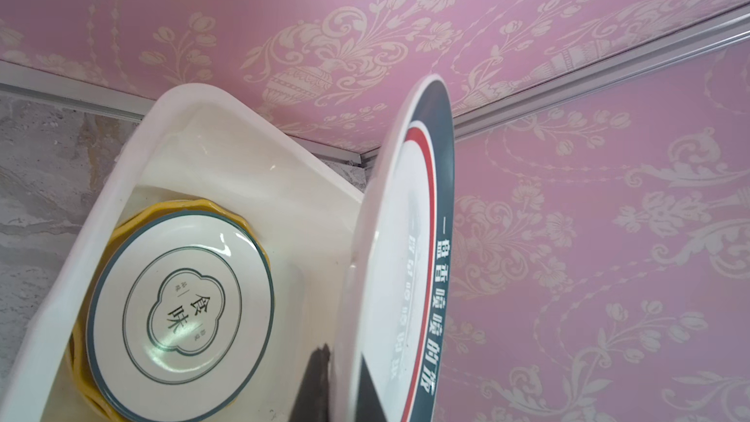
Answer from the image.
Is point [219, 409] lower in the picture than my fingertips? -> yes
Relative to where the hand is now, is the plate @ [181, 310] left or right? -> left
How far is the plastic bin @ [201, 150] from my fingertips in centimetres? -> 21.3 centimetres
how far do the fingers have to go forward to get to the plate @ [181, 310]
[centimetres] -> 16.7 centimetres
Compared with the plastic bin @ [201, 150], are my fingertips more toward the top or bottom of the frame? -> bottom
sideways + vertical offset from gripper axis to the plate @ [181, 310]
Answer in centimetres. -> left 15.2 centimetres / down 16.2 centimetres
